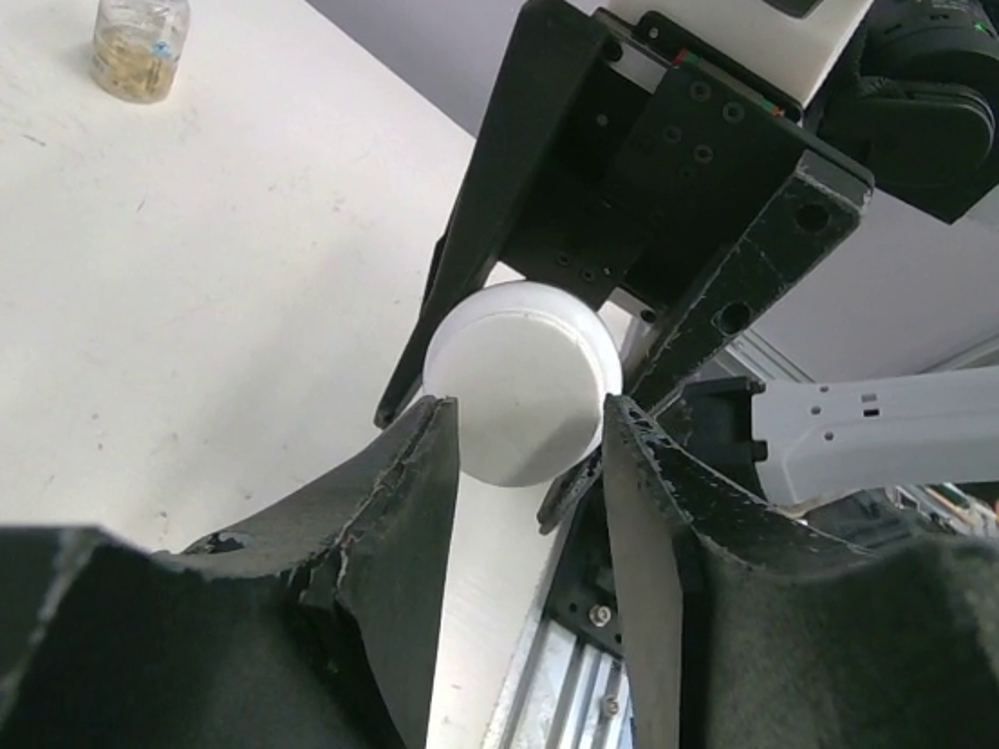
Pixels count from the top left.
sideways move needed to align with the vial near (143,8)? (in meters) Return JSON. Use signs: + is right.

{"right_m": -0.239}

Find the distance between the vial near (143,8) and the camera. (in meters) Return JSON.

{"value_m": 0.427}

